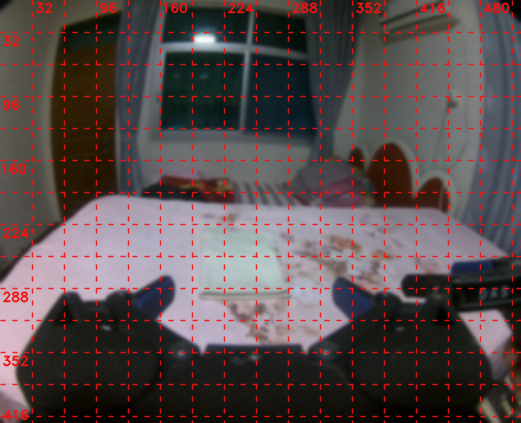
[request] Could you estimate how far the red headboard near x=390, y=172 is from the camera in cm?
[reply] 170.2 cm
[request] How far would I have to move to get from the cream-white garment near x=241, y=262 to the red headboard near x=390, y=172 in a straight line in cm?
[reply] 168.9 cm
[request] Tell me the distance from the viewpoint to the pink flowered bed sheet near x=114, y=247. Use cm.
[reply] 54.7 cm
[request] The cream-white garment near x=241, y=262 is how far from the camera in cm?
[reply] 52.6 cm
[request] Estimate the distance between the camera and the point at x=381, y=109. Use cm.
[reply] 185.2 cm
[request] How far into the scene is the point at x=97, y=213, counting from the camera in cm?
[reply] 70.2 cm
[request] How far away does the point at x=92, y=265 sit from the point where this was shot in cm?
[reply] 46.2 cm
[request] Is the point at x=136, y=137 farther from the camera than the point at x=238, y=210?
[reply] Yep
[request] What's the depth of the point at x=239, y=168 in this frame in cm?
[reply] 231.0 cm
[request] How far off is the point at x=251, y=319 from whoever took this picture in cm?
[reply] 40.5 cm
